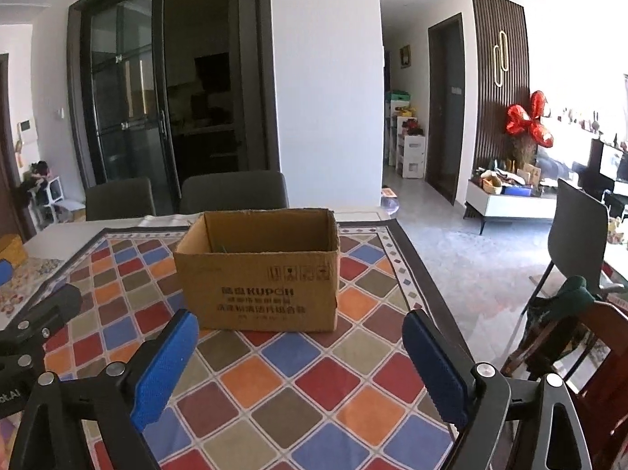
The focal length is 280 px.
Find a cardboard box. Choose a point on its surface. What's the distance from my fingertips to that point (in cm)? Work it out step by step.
Where the fingertips would meet: at (302, 308), depth ≈ 12.9 cm
Cardboard box: at (252, 270), depth ≈ 35.9 cm
Ahead = object depth − fingertip depth = 35.9 − 12.9 = 23.0 cm
Right of the fingertips ≈ -6.4 cm
Down from the fingertips ≈ 1.5 cm
Distance = √(ahead² + right² + down²) = √(23.0² + (-6.4)² + 1.5²) = 23.9 cm
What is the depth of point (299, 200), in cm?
165.8
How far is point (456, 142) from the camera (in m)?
2.70
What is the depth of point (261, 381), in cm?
33.8
